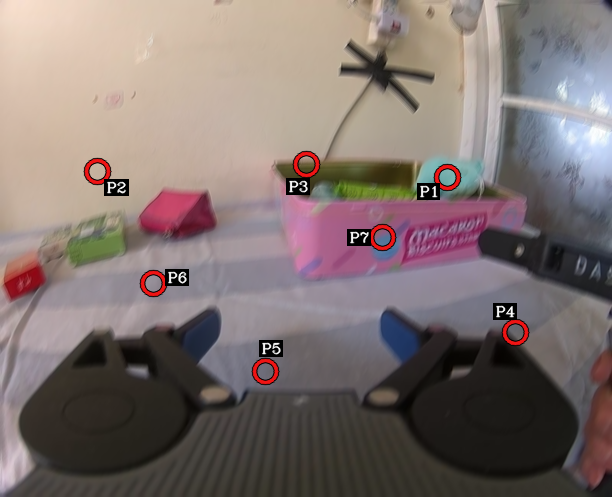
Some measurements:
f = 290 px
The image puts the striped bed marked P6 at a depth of 0.25 m.
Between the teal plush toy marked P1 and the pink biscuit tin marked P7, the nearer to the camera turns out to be the pink biscuit tin.
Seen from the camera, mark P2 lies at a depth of 0.42 m.
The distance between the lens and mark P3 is 0.51 m.
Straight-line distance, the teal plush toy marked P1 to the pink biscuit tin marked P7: 0.21 m.
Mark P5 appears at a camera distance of 0.16 m.
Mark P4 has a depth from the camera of 0.18 m.
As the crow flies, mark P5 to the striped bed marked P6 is 0.15 m.
